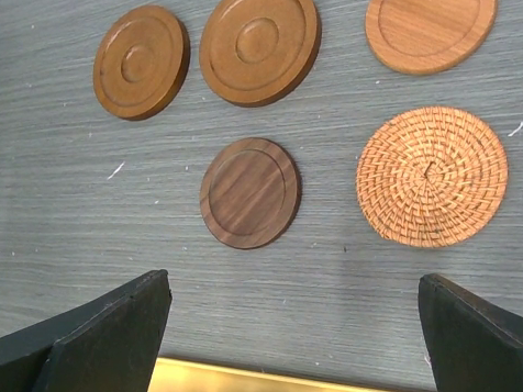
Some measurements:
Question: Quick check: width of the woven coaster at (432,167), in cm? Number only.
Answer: 9.7

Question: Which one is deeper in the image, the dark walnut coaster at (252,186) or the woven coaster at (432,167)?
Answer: dark walnut coaster

